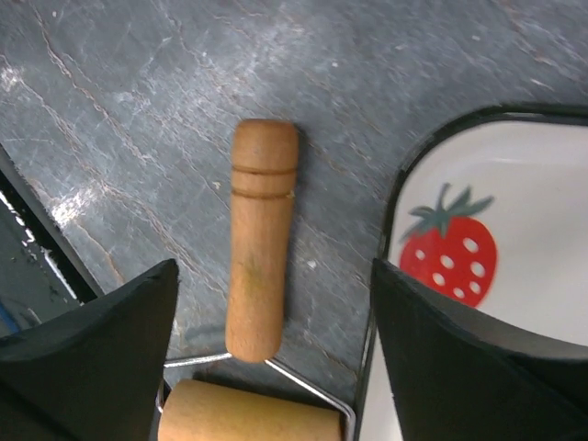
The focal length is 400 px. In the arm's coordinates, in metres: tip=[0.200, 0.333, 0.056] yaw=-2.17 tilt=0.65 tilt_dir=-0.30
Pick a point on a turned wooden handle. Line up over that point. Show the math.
Turned wooden handle: at (263, 240)
Spot straight below the gripper: (292, 239)
Offset right in the image ≈ -0.011 m
Offset up in the image ≈ 0.002 m
Image right, in the arm's axes = (cos(yaw), sin(yaw)) = (cos(-2.17), sin(-2.17)) = (-0.564, -0.826)
Image up, in the arm's axes = (-sin(yaw), cos(yaw)) = (0.826, -0.564)
Move = offset right × image right + offset up × image up = -0.011 × (-0.564, -0.826) + 0.002 × (0.826, -0.564) = (0.008, 0.008) m
Goal = tip + move = (0.200, 0.333) + (0.008, 0.008) = (0.208, 0.341) m
Distance to move = √(0.008² + 0.008²) = 0.011 m
Lined up already (within 0.02 m)? 0.011 < 0.02, so yes
